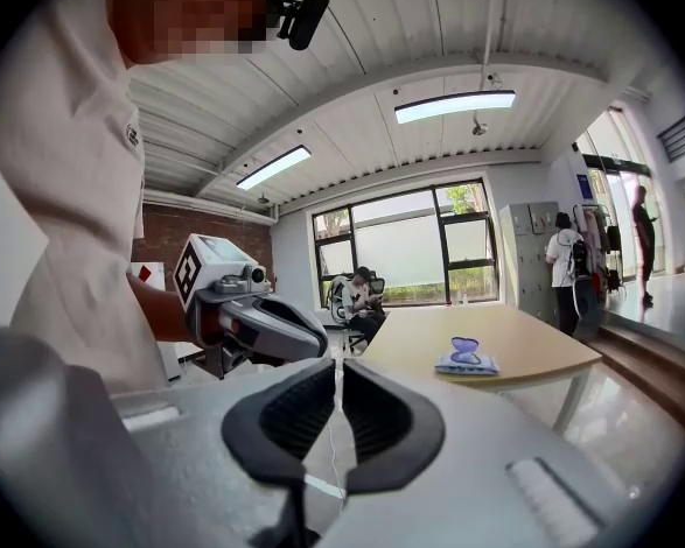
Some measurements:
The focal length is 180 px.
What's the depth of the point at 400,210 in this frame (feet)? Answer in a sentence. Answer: The point at 400,210 has a depth from the camera of 11.0 ft.
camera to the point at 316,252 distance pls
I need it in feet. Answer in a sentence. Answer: The range from the camera to the point at 316,252 is 13.7 ft.
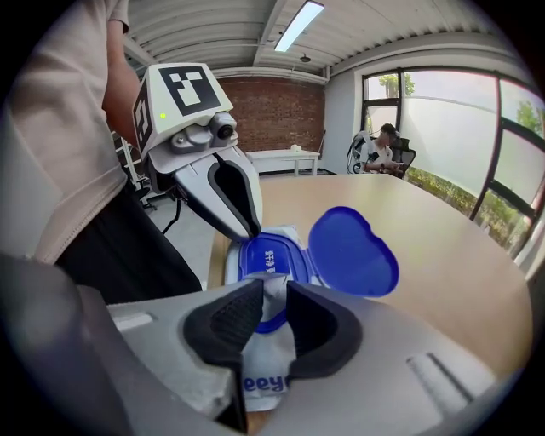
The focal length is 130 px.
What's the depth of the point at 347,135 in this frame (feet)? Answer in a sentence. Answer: The point at 347,135 has a depth from the camera of 8.7 ft.
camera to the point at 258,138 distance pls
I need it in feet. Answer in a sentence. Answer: The range from the camera to the point at 258,138 is 10.1 ft.
